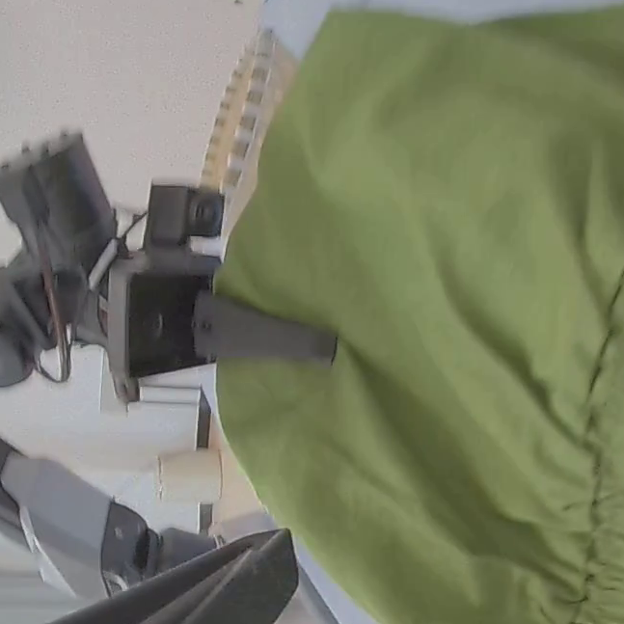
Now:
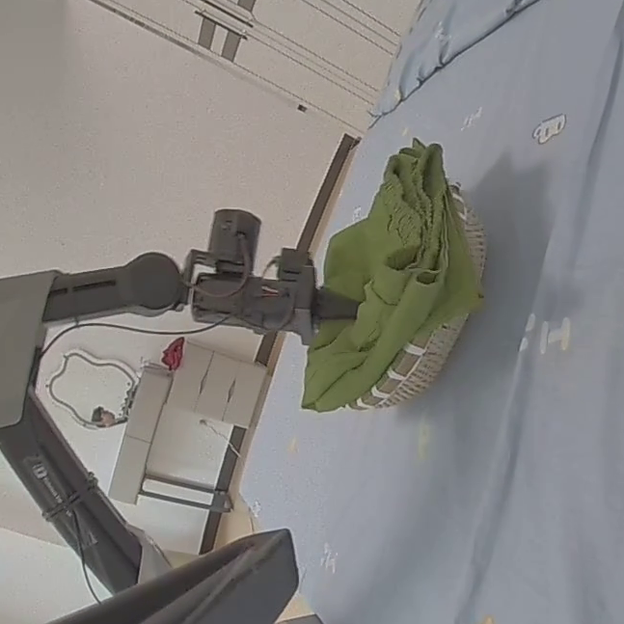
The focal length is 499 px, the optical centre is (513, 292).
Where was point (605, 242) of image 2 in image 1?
hidden
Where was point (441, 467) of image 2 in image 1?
hidden
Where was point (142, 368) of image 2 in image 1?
hidden
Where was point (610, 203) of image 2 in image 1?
hidden
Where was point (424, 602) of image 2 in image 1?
hidden
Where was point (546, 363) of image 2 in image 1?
hidden
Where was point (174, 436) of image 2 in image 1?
hidden
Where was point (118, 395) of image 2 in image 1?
hidden
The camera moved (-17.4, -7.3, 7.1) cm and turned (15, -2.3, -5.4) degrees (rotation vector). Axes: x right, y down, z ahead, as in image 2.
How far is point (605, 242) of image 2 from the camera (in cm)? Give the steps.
Same point in image 1: hidden, so can't triangulate
Depth: about 39.5 cm
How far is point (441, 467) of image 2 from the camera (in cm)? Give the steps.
Same point in image 1: hidden, so can't triangulate
Depth: about 44.9 cm
